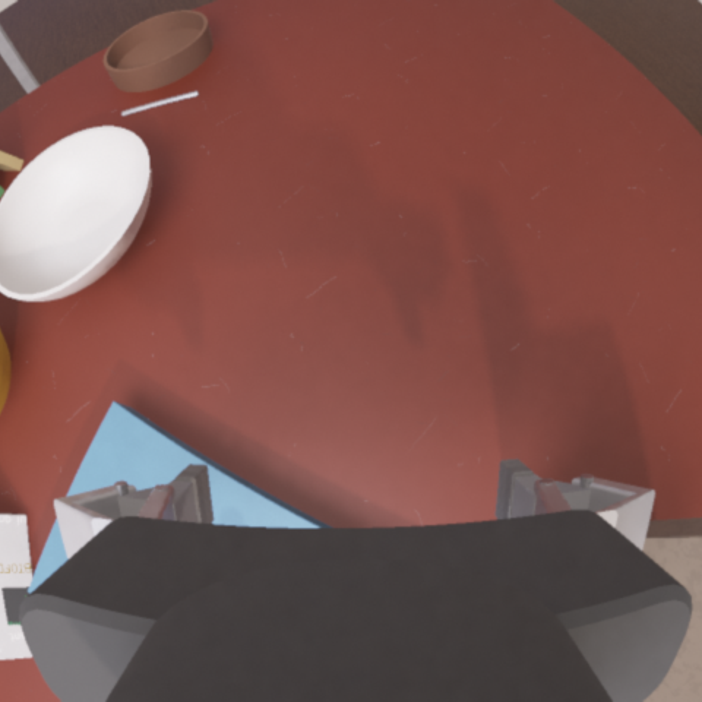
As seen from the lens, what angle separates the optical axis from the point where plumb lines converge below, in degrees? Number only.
17

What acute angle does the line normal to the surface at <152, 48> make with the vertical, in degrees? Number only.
0

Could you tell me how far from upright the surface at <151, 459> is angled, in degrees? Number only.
90

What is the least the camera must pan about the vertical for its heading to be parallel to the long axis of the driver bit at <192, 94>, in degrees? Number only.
83

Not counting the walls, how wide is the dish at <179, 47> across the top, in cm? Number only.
10

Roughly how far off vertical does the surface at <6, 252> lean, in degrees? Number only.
29

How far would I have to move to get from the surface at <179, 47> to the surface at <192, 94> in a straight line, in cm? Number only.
9

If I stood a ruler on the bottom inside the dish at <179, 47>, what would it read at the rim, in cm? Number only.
2

